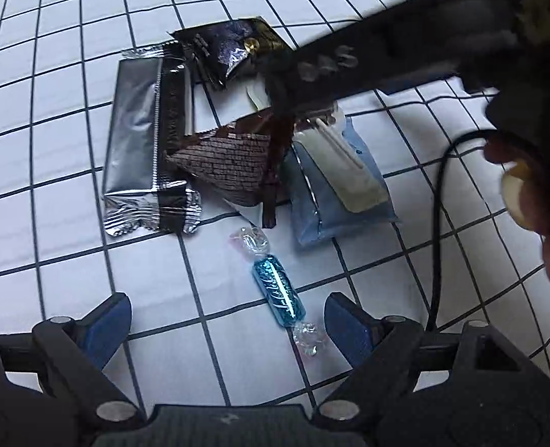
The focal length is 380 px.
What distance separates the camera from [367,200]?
184 millimetres

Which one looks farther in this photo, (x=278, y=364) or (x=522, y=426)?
(x=278, y=364)

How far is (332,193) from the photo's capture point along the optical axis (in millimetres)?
184

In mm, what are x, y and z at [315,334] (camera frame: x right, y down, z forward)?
(20, 53, 178)

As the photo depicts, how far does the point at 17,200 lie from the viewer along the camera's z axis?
0.177m

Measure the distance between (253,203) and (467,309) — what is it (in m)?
0.137

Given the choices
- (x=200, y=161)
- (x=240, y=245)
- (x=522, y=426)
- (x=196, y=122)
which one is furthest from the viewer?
(x=196, y=122)

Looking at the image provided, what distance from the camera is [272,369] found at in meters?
0.168

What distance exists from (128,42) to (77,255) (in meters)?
0.161

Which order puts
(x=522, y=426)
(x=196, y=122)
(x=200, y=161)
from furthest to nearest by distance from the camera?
(x=196, y=122), (x=200, y=161), (x=522, y=426)

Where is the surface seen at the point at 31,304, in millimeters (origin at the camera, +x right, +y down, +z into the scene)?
(-119, 42, 158)

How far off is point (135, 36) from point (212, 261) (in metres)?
0.177

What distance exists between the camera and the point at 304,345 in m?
0.175

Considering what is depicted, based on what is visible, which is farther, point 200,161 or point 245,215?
point 245,215

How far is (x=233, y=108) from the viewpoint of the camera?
22.4 cm

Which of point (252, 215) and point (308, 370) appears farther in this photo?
point (252, 215)

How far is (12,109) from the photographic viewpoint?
200 mm

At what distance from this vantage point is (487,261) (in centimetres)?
21.1

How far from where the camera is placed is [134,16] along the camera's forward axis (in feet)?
0.816

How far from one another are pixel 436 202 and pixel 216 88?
149mm

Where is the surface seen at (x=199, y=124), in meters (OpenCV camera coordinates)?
(-0.044, -0.058, 0.215)

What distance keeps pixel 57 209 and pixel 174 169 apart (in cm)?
7.0

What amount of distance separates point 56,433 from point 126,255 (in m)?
0.137
